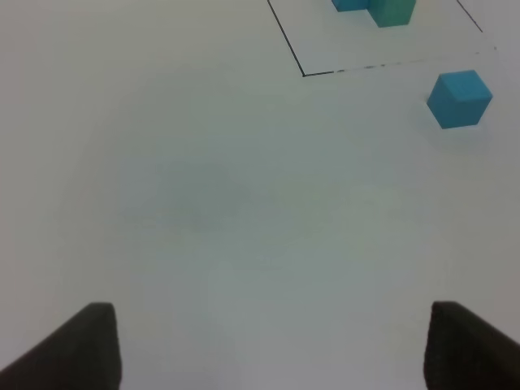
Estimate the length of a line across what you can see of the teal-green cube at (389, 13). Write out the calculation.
Actual size ≈ 4.9 cm
Endpoints: (370, 13), (412, 13)
Size in the image = 412 − 370 = 42 px
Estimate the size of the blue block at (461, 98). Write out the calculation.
Actual size ≈ 6.2 cm
Endpoints: (427, 103), (492, 95)
Size in the image = √((492 − 427)² + (103 − 95)²) = 65 px
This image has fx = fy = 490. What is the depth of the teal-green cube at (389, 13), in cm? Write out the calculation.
Distance from the camera = focal length × actual size ÷ size in the image = 490 × 4.9 ÷ 42 = 57.2 cm
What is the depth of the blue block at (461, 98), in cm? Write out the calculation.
Distance from the camera = focal length × actual size ÷ size in the image = 490 × 6.2 ÷ 65 = 46.7 cm
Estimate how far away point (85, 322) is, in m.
0.110
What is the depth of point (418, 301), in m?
0.374
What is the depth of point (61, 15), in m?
0.565
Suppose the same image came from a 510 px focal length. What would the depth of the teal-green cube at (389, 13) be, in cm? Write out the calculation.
Distance from the camera = focal length × actual size ÷ size in the image = 510 × 4.9 ÷ 42 = 59.5 cm
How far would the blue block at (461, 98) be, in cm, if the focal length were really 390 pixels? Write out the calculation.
Distance from the camera = focal length × actual size ÷ size in the image = 390 × 6.2 ÷ 65 = 37.2 cm
